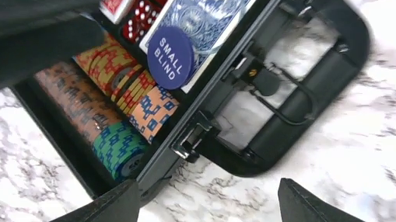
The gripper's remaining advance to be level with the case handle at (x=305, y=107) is 7.3 centimetres.
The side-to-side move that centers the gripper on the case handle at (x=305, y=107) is 6.4 centimetres right.
